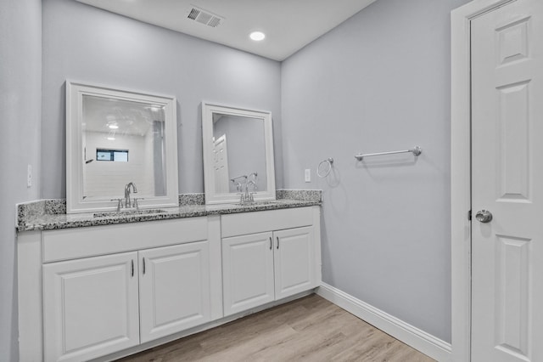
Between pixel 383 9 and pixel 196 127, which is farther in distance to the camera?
pixel 196 127

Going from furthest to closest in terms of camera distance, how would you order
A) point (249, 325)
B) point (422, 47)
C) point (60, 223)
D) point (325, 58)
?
point (325, 58)
point (249, 325)
point (422, 47)
point (60, 223)

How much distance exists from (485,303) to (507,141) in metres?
0.87

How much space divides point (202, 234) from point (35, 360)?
3.47 ft

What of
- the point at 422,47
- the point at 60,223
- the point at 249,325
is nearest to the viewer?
the point at 60,223

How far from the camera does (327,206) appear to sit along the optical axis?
2.47 meters

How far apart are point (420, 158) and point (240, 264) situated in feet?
4.88

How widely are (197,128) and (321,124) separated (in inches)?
46.0

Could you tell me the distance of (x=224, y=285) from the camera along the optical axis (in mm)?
1990

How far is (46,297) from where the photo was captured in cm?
142

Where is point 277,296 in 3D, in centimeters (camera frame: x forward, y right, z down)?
(223, 5, 96)

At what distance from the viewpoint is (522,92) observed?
51.5 inches

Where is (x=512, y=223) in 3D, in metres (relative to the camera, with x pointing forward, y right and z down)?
(1.34, 1.21, 0.21)

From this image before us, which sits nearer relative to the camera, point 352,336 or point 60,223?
point 60,223

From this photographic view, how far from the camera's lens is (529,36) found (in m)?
1.29

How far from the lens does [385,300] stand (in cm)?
198

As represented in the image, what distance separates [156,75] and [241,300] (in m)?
2.00

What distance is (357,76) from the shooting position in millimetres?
2160

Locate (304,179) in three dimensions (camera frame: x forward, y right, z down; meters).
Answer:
(2.72, 0.33, -0.01)

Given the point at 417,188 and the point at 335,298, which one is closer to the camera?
the point at 417,188

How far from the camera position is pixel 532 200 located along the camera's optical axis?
1277 millimetres

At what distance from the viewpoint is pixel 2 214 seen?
1.19 meters

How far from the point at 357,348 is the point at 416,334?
394 mm
